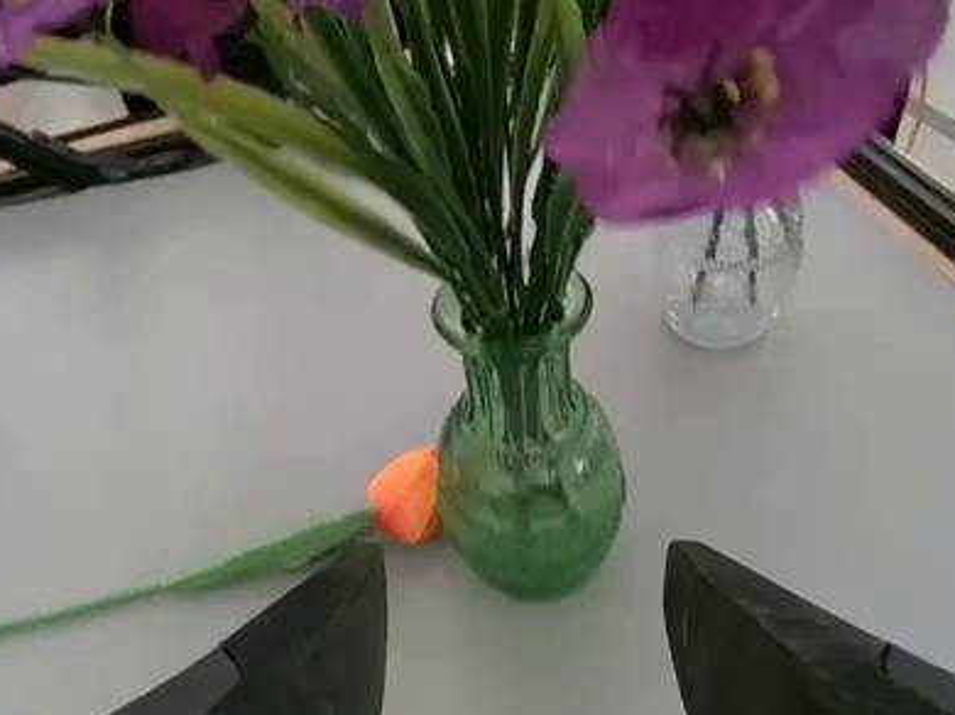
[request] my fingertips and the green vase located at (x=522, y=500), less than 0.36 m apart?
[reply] Yes.
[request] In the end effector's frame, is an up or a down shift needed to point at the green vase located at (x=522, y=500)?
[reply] Down.
